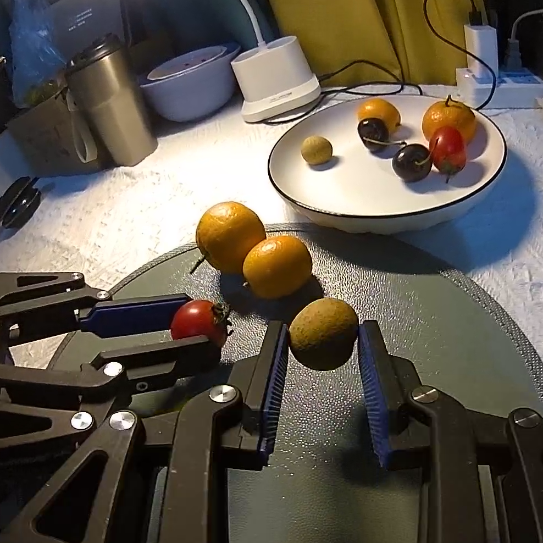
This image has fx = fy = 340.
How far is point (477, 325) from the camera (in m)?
0.15
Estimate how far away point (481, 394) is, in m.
0.12
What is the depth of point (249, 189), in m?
0.28
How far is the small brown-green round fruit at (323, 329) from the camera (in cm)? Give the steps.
Real size ≈ 2.7 cm
Edges: (312, 369), (333, 297)
Apparent size = sqrt((333 - 312)^2 + (369 - 297)^2) = 75 px
Depth = focal length * real size / apparent size = 340 * 2.7 / 75 = 12.2 cm
